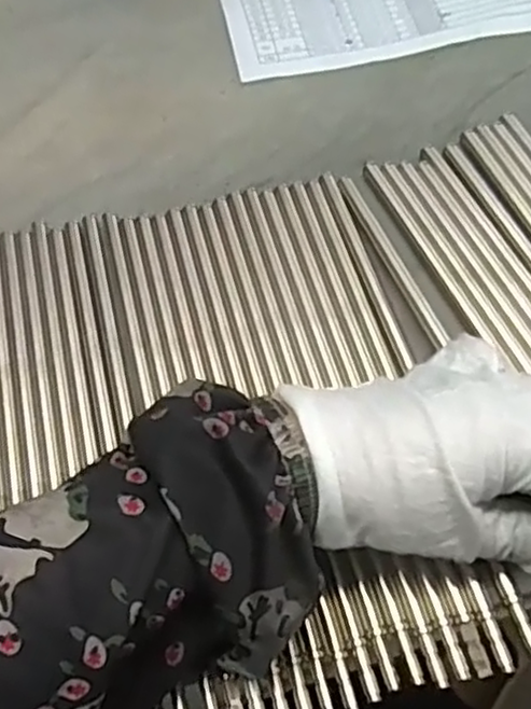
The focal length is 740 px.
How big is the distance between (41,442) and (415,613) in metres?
0.17

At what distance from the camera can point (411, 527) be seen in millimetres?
243

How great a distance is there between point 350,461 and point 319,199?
174 millimetres

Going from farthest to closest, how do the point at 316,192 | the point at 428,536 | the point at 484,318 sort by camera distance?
1. the point at 316,192
2. the point at 484,318
3. the point at 428,536

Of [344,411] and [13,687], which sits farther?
[344,411]

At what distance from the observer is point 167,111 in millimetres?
411

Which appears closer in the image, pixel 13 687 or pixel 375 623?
pixel 13 687

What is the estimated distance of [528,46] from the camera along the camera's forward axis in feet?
1.37

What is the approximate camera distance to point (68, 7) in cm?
46.7

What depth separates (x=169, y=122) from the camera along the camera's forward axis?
40.7cm

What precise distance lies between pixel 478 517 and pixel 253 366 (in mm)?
121

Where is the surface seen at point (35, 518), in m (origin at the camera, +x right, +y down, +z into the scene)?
(-0.069, 0.049, 0.221)

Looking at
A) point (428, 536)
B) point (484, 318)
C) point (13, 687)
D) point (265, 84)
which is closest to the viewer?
point (13, 687)

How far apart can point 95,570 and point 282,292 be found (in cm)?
17.1

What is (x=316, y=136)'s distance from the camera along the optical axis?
393 millimetres

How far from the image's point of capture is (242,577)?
0.733 ft

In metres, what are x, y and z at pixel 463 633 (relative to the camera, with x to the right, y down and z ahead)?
(0.071, 0.100, 0.264)

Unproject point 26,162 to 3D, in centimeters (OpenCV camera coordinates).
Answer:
(-12.9, -10.3, 39.8)

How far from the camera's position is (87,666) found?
207 millimetres

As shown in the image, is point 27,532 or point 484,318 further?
point 484,318

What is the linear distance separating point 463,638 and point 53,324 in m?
0.22

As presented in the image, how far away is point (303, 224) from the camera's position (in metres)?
0.36

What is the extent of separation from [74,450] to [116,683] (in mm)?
105
